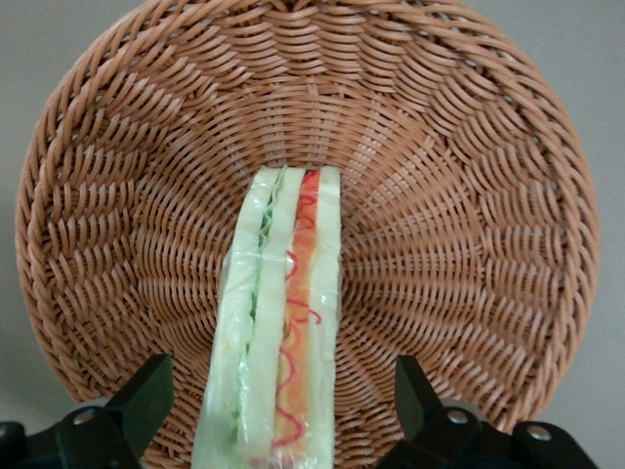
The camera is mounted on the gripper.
### the depth at the sandwich at (283, 322) (centimeters)?
15.4 cm

### Is the spot at pixel (524, 405) further away from the camera than the spot at pixel (447, 335)? Reply YES or NO.
NO

### I'm trying to figure out if the spot at pixel (234, 389) or the spot at pixel (195, 64) is closer to the camera. Which?
the spot at pixel (234, 389)

### Tell me how far into the scene the spot at pixel (551, 182) sits, measured from the camera. I need it in centimeters.
17.7 cm

